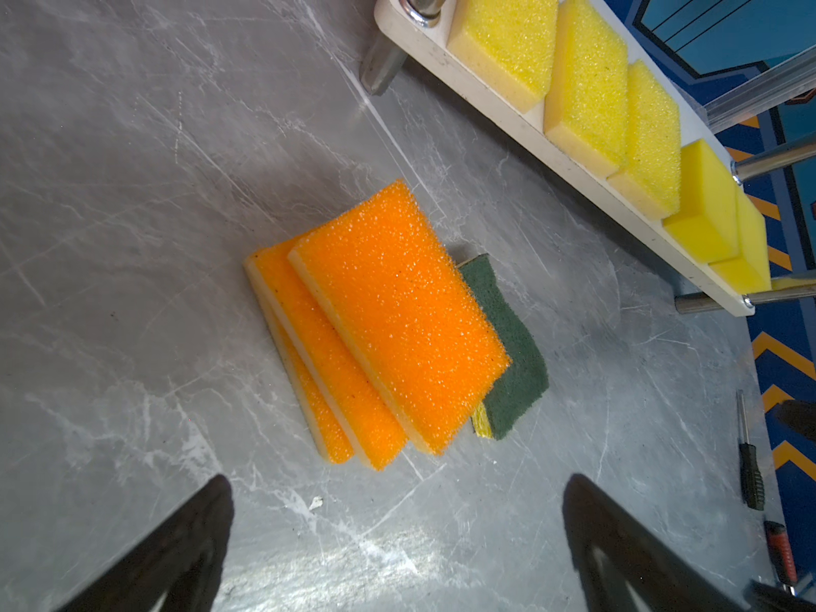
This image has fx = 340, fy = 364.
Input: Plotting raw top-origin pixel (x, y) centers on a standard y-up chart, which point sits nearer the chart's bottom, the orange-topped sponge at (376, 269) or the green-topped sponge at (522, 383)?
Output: the orange-topped sponge
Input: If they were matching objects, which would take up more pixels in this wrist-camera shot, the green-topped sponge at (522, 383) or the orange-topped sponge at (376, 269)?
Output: the orange-topped sponge
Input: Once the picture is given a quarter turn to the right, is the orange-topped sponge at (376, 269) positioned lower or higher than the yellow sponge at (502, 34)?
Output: higher
